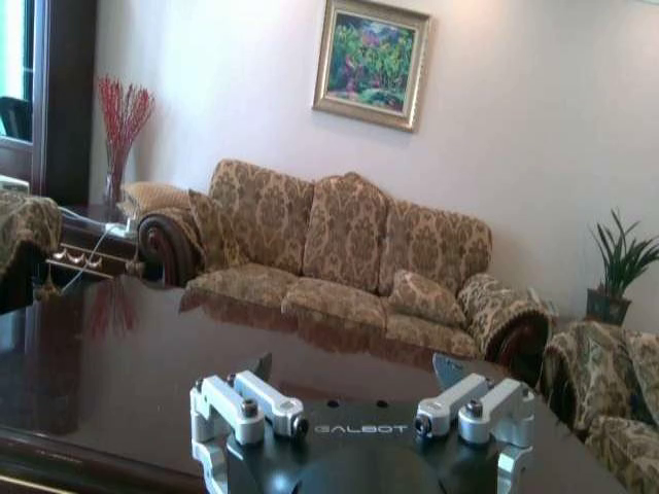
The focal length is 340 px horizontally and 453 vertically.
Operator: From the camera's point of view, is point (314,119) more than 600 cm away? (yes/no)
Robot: no
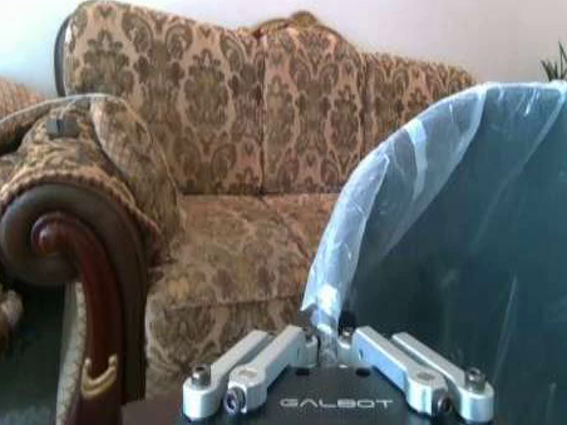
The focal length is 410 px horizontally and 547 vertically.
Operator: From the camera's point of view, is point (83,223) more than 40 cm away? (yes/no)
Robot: yes
